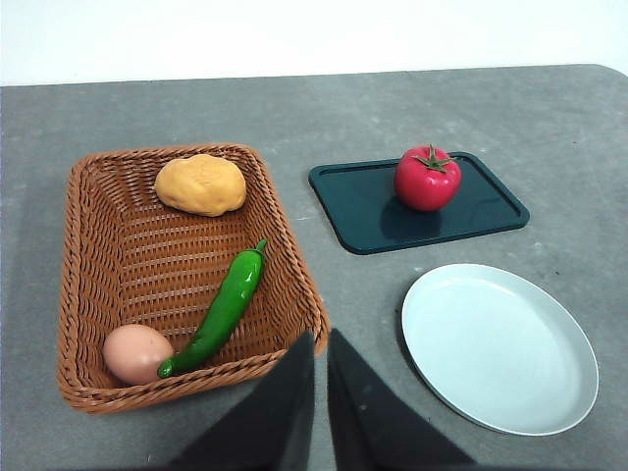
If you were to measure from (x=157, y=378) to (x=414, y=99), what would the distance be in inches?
25.98

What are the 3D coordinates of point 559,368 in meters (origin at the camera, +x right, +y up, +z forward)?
(0.228, -0.127, 0.429)

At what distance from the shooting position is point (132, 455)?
1.085 feet

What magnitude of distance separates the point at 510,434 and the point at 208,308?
10.84 inches

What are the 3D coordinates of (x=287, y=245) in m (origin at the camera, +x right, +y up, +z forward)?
(-0.032, -0.009, 0.418)

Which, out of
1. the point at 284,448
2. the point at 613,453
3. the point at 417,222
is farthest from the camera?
the point at 417,222

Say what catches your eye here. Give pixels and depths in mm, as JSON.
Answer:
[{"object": "egg", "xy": [135, 354], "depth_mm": 337}, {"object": "brown wicker basket", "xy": [86, 285], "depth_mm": 373}, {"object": "orange-yellow fruit", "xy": [201, 183], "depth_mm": 460}, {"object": "green chili pepper", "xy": [224, 309], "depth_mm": 385}]

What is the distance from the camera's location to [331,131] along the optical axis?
694mm

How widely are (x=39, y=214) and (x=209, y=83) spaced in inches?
14.54

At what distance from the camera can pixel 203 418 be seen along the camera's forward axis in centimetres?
35.6

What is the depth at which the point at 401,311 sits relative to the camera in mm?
437

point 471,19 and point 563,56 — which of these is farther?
point 563,56

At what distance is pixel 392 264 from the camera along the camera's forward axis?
1.661 ft

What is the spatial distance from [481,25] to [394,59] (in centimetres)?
18.8

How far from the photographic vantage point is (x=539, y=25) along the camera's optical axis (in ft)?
3.06

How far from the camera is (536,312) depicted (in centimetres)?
47.4

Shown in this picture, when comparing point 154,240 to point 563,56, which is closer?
point 154,240

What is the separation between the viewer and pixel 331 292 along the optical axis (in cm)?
46.5
